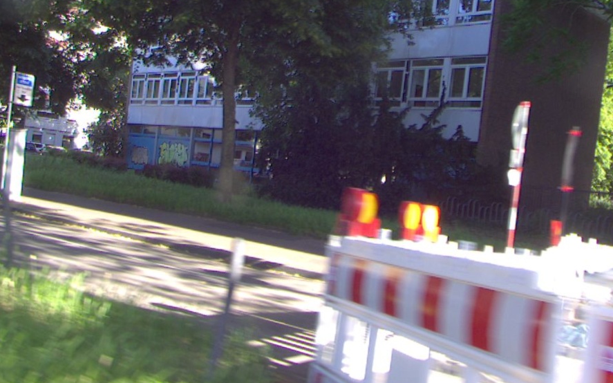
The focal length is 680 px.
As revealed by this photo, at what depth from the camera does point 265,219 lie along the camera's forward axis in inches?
658

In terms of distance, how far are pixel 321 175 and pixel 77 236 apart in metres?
14.7

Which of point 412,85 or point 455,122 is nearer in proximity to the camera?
point 455,122

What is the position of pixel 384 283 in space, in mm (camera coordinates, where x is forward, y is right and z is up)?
(3706, 427, -480)

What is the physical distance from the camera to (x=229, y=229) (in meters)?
16.0

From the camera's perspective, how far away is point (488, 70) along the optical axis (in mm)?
29611

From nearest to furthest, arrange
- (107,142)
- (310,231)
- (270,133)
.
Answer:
(310,231) < (270,133) < (107,142)

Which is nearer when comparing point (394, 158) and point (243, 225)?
point (243, 225)

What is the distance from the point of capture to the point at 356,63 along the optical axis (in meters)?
20.0

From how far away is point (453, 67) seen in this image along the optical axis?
31.2 meters

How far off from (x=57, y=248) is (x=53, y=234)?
87.7 inches

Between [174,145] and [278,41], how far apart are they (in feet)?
98.4

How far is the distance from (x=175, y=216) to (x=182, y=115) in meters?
30.6

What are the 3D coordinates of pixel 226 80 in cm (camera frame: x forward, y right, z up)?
(2008, -235, 314)

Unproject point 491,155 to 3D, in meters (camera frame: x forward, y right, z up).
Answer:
(29.95, 8.17, 1.50)

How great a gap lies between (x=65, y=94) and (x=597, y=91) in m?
26.8

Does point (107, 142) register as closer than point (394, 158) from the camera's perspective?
No

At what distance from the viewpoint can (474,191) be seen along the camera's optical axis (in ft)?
87.9

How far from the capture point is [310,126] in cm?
2710

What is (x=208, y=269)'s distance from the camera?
11028 millimetres

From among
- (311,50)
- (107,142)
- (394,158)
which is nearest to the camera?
(311,50)

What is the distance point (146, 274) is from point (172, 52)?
13858 mm

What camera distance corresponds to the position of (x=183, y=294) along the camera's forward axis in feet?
27.6
